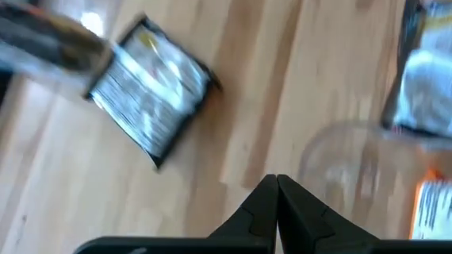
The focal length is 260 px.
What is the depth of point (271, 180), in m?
0.099
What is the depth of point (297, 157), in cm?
25.3
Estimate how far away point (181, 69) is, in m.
0.266
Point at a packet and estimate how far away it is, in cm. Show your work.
Pixel: (151, 87)
Edge pixels: (120, 126), (183, 50)
Apparent span = √((183 - 120)² + (126 - 50)²) = 99 px
Real span ≈ 10.5 cm
Depth = focal length × real span / apparent span = 260 × 10.5 / 99 = 27.6 cm
